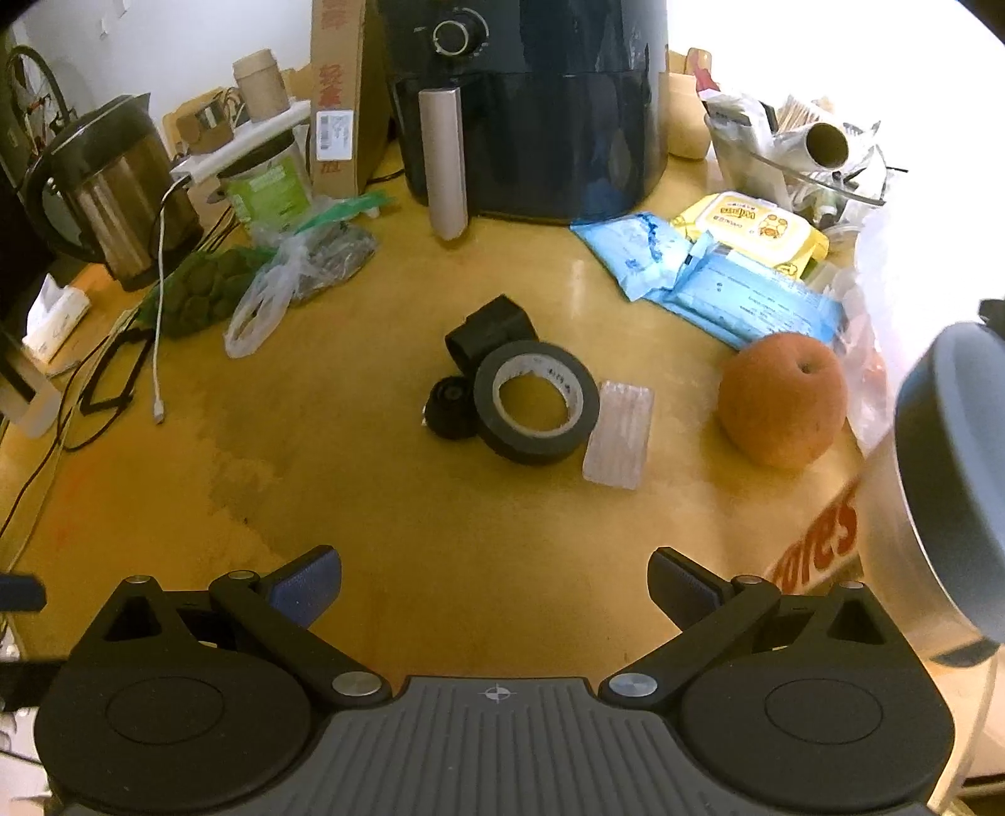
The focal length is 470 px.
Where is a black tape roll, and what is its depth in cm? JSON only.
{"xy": [525, 445], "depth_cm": 24.9}
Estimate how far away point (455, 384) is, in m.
0.281
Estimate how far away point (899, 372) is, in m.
0.213
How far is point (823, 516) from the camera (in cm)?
14.0
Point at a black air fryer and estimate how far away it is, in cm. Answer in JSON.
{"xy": [528, 106], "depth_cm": 30.4}
